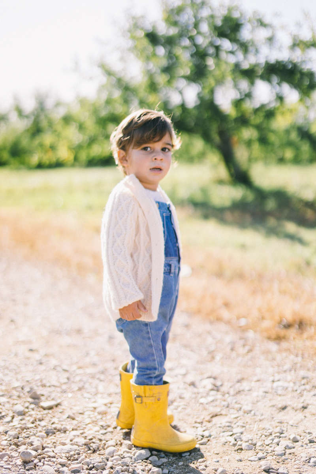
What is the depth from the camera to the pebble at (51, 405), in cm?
262.1
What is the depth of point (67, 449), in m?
2.19
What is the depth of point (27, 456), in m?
2.07
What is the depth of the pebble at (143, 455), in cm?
216.8
